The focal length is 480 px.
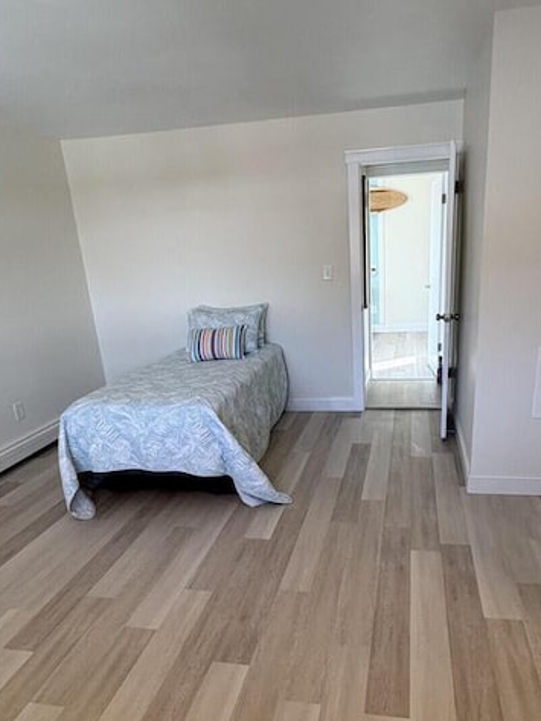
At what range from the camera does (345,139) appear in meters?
3.88

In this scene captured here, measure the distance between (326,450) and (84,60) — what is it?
2627 millimetres

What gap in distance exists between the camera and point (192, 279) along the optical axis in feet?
14.5

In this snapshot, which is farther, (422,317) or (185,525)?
(422,317)

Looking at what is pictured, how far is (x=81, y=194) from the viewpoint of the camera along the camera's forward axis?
14.8 feet

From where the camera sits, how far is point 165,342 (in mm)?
4628

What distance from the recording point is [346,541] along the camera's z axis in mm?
2225

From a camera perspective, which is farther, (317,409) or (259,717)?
(317,409)

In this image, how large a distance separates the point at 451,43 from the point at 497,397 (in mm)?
1814

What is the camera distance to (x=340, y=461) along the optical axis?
3.18 m

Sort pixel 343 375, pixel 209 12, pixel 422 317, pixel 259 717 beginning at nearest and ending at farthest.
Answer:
pixel 259 717 → pixel 209 12 → pixel 343 375 → pixel 422 317

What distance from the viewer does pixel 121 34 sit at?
2.50m

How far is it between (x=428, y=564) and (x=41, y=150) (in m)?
4.19

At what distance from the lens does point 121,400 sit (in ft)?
9.43

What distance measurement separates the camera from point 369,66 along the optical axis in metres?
2.96

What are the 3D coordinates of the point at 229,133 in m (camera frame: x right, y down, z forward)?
(-0.29, -1.71, 4.12)

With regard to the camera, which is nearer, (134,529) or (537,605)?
(537,605)

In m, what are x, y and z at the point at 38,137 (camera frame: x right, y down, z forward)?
(-1.78, -1.66, 4.22)

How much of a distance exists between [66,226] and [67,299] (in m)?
0.61

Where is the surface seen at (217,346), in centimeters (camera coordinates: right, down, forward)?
(-39, -5, 380)

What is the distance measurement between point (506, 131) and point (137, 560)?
104 inches

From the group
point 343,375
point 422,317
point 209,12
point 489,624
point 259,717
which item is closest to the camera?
point 259,717

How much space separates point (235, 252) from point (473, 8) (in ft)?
7.95
